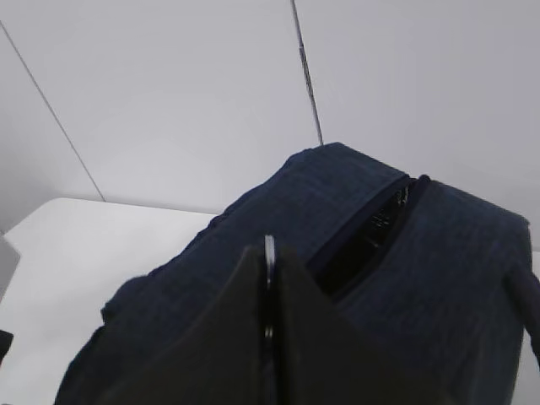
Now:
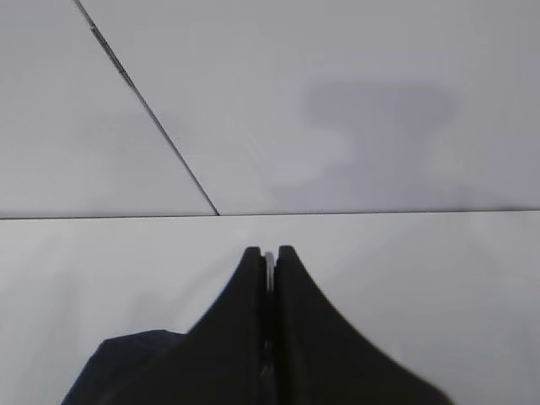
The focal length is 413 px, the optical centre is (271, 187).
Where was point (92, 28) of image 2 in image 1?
[300, 48]
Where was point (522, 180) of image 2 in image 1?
out of view
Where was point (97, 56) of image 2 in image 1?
[294, 69]
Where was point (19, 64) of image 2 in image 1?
[239, 73]
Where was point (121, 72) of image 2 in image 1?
[307, 81]
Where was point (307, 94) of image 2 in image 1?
[443, 109]
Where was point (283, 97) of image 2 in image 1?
[422, 110]
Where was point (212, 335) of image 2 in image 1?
on the gripper
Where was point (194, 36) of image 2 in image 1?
[367, 56]
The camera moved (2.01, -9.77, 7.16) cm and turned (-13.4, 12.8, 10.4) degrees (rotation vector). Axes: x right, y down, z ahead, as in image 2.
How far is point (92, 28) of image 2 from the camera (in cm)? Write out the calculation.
Match in image 1: (300, 48)
Lens distortion: small
Corrected for the turn = (300, 48) rotated by (13.4, -12.8, -10.4) degrees = (166, -69)
Shift in y = -69 - 28 = -97 px
Pixels from centre = -69 - 187 = -256 px
Depth = (focal length * move down - pixels from centre * move ahead) / shift = (413 * (-9.77) - (-256) * 7.16) / (-97) = (-4035.01 - (-1832.96)) / (-97) = -2202.05 / (-97) = 22.7 cm
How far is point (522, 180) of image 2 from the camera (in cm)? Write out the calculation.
Match in image 1: out of view, so can't triangulate
Estimated depth: about 30.5 cm
